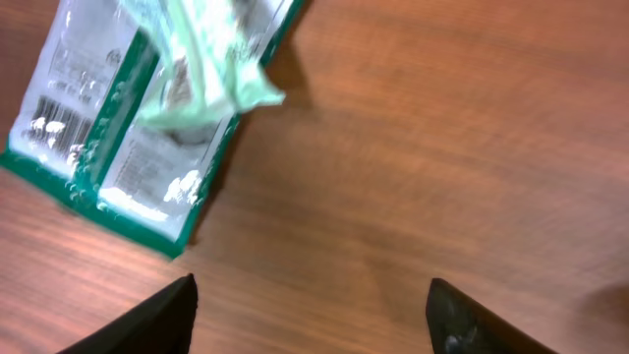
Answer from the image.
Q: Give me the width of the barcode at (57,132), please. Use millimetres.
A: 36 mm.
